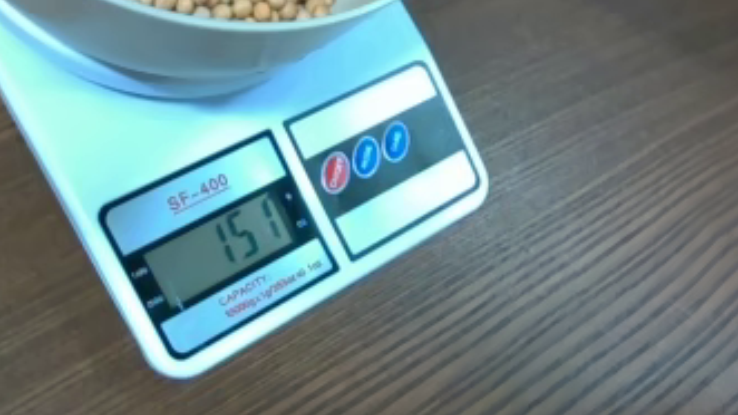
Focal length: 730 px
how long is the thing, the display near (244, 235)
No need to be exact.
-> 2 in
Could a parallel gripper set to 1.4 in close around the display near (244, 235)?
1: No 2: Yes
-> 2: Yes
